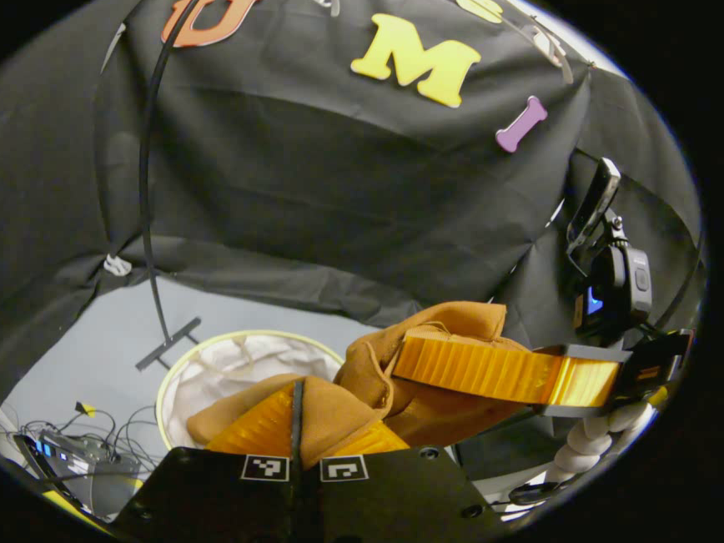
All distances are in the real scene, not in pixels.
Compute the norm of the vector from the spot at (321, 289) to the spot at (372, 308).
That's roughly 23 centimeters.
Compute the norm of the vector from the spot at (237, 320) to the spot at (329, 76).
That's roughly 100 centimeters.
Compute the norm of the vector from the spot at (521, 158) to the spot at (380, 242).
That's roughly 62 centimeters.
